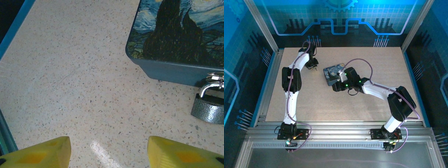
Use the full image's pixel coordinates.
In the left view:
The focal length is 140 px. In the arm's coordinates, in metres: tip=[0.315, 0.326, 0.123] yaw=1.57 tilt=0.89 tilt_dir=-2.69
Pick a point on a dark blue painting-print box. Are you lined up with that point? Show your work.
Dark blue painting-print box: at (172, 69)
Spot straight below the gripper: (149, 139)
Offset right in the image ≈ 0.042 m
Offset up in the image ≈ 0.063 m
Image right, in the arm's axes = (cos(yaw), sin(yaw)) = (cos(1.57), sin(1.57)) = (0.001, 1.000)
Image up, in the arm's axes = (-sin(yaw), cos(yaw)) = (-1.000, 0.001)
Move = offset right × image right + offset up × image up = 0.042 × (0.001, 1.000) + 0.063 × (-1.000, 0.001) = (-0.063, 0.042) m
Goal = tip + move = (0.315, 0.326) + (-0.063, 0.042) = (0.252, 0.368) m
Distance to move = √((-0.063)² + 0.042²) = 0.076 m
Lined up (within 0.02 m)? 0.076 ≥ 0.02, so no
